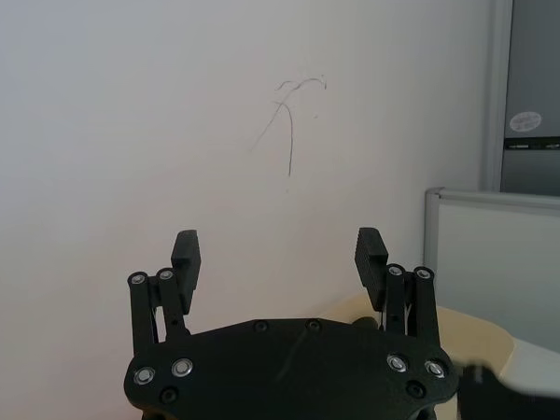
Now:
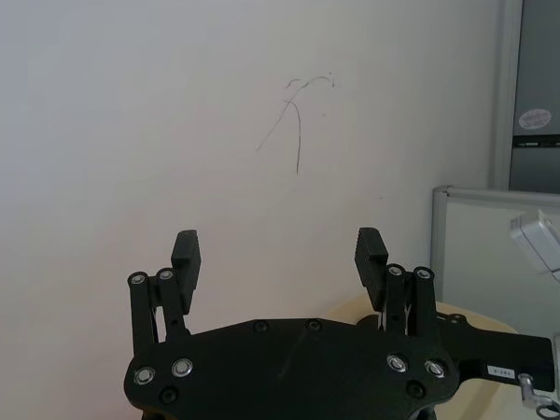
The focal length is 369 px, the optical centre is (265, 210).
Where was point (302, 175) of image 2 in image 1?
[295, 177]
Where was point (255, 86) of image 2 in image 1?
[247, 87]
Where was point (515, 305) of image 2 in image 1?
[508, 306]
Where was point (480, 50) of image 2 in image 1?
[471, 54]
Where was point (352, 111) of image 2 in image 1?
[344, 113]
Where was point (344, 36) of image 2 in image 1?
[336, 38]
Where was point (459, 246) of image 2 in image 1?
[452, 248]
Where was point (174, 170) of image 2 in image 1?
[165, 171]
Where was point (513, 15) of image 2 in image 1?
[503, 19]
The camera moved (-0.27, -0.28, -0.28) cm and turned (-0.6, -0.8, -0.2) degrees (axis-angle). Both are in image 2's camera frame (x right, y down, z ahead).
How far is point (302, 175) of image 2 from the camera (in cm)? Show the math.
Same point in image 1: (295, 177)
Lens distortion: small
Without the rotation = (295, 177) rotated by (0.6, 0.8, 0.2) degrees = (300, 173)
Shift in x = 300 - 302 = -2 px, too small to triangulate
Depth ≈ 56.9 cm
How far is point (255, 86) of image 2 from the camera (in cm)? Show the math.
Same point in image 1: (247, 87)
Lens distortion: small
Without the rotation = (247, 87) rotated by (0.6, 0.8, 0.2) degrees = (253, 83)
Shift in y = 83 - 86 = -3 px, too small to triangulate
Depth ≈ 47.9 cm
